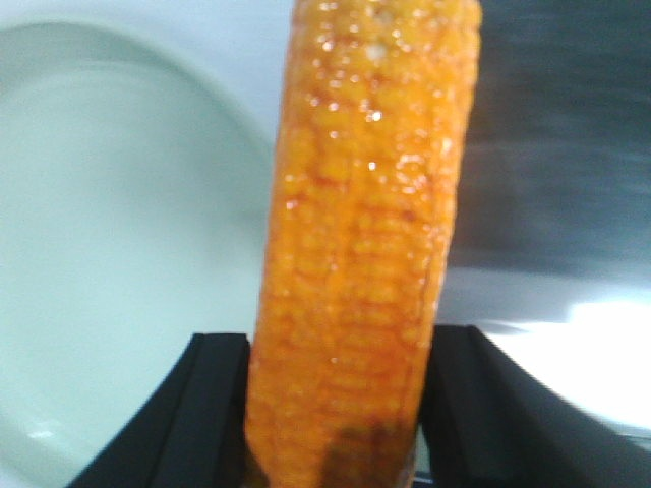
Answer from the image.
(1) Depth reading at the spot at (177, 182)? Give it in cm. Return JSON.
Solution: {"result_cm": 20.0}
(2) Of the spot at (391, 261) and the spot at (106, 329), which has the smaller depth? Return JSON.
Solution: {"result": "spot at (391, 261)"}
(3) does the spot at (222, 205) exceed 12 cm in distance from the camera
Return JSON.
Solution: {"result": true}
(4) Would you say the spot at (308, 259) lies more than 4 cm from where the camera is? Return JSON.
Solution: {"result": true}
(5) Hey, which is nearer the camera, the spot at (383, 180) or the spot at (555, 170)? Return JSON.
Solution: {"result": "spot at (383, 180)"}
